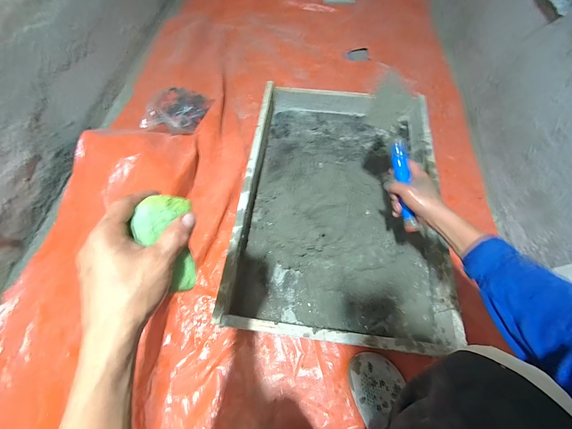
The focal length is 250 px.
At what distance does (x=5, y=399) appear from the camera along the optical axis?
1.824 ft

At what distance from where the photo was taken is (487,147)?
0.795m

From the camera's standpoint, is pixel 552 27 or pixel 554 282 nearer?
pixel 554 282

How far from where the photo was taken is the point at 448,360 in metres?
0.250

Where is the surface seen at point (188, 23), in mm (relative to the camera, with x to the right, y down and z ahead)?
(-416, -813, 1080)

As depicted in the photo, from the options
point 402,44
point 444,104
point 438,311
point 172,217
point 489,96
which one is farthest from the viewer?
point 402,44

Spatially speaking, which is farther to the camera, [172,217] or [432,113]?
[432,113]

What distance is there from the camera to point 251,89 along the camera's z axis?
3.196 feet

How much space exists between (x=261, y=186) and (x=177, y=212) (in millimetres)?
508

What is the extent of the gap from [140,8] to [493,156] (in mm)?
1402

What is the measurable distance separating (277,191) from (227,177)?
0.194 metres

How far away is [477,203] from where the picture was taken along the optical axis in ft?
2.382

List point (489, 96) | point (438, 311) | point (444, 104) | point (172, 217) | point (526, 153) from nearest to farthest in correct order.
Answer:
1. point (172, 217)
2. point (438, 311)
3. point (526, 153)
4. point (489, 96)
5. point (444, 104)

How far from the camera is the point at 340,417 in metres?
0.543

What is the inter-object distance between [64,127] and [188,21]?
0.690 m

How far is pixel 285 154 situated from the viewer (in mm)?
812

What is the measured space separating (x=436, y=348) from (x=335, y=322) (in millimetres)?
206

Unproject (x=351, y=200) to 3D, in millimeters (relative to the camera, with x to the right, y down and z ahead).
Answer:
(181, -39, 701)

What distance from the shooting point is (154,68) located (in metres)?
0.951

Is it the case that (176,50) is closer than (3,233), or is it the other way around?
(3,233)

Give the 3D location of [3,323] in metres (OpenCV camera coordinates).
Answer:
(-0.652, 0.253, 0.587)

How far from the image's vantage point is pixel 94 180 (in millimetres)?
706

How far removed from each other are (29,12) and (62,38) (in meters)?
0.086
